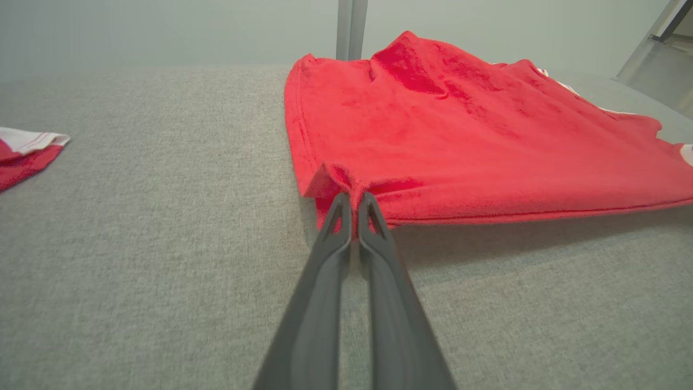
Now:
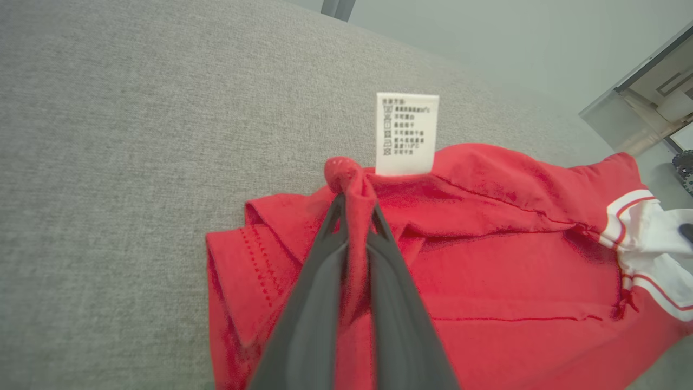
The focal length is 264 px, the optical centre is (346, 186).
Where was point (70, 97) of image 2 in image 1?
[189, 166]
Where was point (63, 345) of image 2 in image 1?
[221, 314]
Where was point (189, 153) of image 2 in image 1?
[271, 185]
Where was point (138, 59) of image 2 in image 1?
[222, 133]
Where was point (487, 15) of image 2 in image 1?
[486, 15]
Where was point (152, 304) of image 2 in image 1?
[271, 282]
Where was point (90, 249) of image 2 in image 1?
[226, 254]
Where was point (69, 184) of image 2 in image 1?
[203, 218]
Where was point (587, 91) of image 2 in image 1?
[618, 51]
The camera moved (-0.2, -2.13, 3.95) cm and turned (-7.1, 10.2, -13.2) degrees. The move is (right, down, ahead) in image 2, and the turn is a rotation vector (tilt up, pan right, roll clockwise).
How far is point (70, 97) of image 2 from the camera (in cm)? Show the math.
Same point in image 1: (189, 166)
Lens distortion: too large to triangulate
Depth: about 11.5 cm
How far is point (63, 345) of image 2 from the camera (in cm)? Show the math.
Same point in image 1: (221, 314)
Lens distortion: too large to triangulate
Depth: about 7.6 cm
